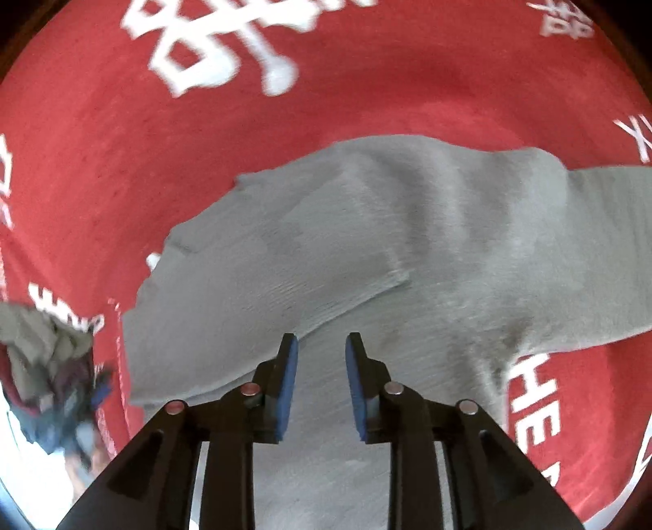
The surface at (366, 382) and the surface at (338, 108) are ten inches apart.
The surface at (507, 144) and the surface at (460, 177) are three inches apart.
The surface at (510, 140) and the surface at (235, 413) are ten inches apart.
Comparing the surface at (235, 413) and the surface at (338, 108), the smaller distance from the camera belongs to the surface at (235, 413).
